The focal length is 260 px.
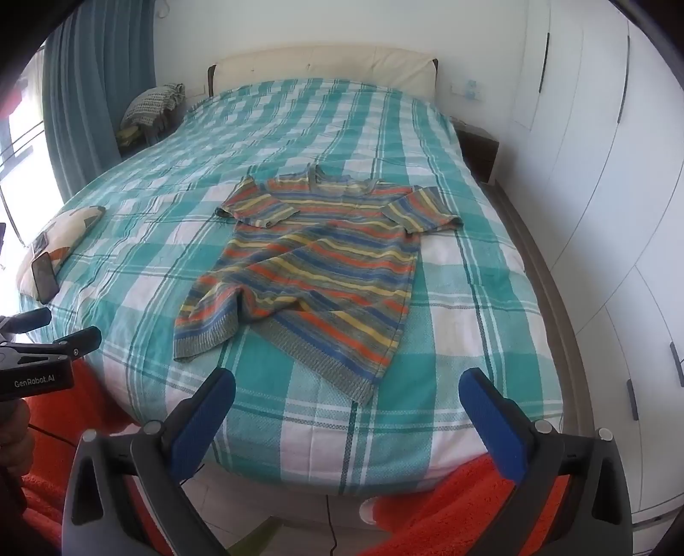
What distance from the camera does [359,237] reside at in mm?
473

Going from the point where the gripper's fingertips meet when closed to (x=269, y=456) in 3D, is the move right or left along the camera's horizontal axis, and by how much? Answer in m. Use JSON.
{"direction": "left", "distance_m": 0.096}

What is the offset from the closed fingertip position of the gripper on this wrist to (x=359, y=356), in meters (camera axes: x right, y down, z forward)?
(0.018, 0.043, 0.196)

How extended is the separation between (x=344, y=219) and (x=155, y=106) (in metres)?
2.314

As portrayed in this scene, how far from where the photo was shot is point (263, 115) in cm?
118.2

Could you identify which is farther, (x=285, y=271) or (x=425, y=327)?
(x=285, y=271)

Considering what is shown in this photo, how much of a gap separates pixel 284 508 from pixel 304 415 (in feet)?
1.622

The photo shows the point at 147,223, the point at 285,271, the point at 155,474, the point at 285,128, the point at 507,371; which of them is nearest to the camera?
the point at 155,474

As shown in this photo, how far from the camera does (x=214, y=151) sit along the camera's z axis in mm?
833

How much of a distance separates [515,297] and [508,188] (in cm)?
159.7

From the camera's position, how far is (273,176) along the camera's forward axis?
2.045 feet

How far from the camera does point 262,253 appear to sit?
1.379ft

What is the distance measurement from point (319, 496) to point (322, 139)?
3.961ft

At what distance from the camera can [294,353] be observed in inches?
12.88

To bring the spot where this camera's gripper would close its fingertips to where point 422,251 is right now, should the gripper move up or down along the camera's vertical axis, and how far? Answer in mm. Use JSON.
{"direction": "up", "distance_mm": 111}

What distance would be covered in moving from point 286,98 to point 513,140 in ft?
5.174

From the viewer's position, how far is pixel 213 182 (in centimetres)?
62.1

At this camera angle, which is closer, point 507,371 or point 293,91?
point 507,371

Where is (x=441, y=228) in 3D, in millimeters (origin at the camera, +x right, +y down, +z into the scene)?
(196, -131, 497)

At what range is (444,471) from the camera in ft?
0.842

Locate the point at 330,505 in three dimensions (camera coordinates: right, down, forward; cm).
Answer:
(-3.7, 55.6, 52.5)

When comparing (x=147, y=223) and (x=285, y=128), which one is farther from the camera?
(x=285, y=128)

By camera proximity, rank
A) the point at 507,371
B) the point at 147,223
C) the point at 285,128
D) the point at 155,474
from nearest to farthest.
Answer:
the point at 155,474, the point at 507,371, the point at 147,223, the point at 285,128

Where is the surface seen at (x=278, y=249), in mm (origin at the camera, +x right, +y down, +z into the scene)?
(-111, -73, 431)

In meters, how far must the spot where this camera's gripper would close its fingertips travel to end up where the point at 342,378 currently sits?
0.191

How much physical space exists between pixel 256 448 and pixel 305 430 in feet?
0.236

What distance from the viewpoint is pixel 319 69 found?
1.251 m
